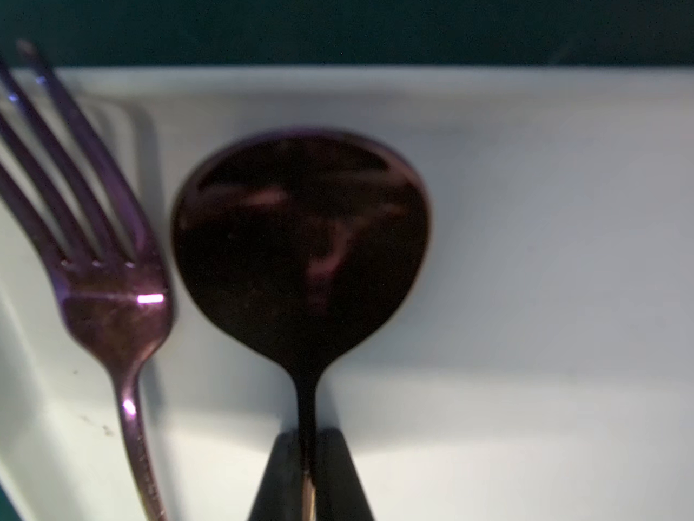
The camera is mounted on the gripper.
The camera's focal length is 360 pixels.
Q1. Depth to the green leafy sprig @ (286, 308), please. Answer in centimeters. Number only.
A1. Not found.

